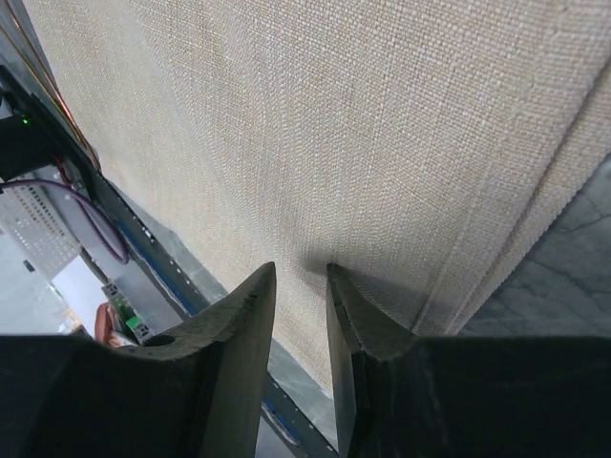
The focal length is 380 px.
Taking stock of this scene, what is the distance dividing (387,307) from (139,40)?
0.15m

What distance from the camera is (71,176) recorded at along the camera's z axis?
44.6cm

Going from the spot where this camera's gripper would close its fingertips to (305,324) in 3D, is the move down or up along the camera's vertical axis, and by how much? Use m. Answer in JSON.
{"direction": "down", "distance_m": 0.029}

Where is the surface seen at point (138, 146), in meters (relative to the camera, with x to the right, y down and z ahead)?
(-0.100, -0.046, 0.215)

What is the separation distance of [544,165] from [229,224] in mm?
144

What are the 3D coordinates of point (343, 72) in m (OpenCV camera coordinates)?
(0.008, -0.041, 0.100)

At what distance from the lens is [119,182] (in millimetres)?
265

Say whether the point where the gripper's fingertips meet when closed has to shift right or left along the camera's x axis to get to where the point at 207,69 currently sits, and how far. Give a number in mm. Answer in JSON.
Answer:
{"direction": "left", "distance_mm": 34}

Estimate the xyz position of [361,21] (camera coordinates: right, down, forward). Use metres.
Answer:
(0.011, -0.049, 0.088)

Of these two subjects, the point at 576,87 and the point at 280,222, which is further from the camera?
the point at 280,222

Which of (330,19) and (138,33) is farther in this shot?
(138,33)

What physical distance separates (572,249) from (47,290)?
2966 millimetres

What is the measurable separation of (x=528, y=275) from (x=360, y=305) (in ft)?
0.14

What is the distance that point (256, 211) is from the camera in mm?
164

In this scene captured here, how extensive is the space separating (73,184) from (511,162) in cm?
49.4

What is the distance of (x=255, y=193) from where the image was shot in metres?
0.16

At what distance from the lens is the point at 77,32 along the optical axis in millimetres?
188

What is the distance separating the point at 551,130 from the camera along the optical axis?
0.07 m

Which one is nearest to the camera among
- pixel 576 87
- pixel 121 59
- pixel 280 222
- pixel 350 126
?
pixel 576 87

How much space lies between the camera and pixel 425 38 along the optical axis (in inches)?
3.14

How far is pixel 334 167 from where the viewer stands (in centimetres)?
11.9

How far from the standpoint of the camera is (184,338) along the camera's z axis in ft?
0.25

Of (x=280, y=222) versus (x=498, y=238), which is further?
(x=280, y=222)

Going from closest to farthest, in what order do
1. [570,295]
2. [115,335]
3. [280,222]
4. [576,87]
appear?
[576,87]
[570,295]
[280,222]
[115,335]

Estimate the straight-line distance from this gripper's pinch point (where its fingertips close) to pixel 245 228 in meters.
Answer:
0.04

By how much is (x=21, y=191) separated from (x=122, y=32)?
87.4 cm

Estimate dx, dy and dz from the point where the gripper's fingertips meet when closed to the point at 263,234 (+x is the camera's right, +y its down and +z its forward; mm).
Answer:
(-17, -15, 21)
